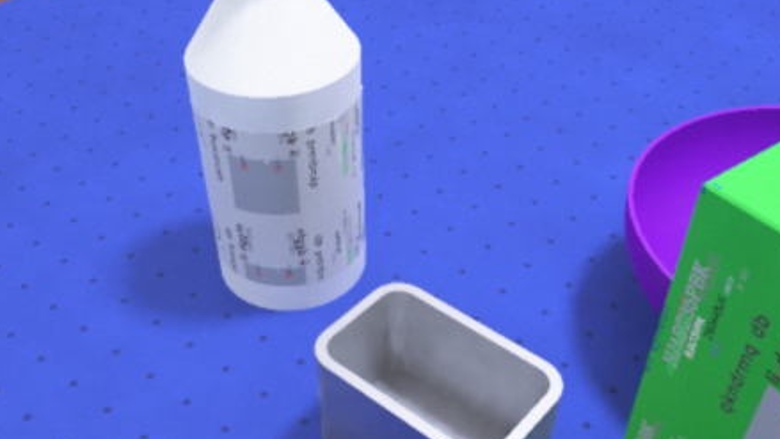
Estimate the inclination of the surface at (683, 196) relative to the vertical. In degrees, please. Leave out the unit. 38
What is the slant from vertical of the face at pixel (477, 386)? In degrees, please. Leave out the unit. 0
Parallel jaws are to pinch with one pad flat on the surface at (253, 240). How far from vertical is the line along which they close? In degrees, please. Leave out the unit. 90
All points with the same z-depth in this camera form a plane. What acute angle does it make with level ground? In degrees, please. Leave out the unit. 51
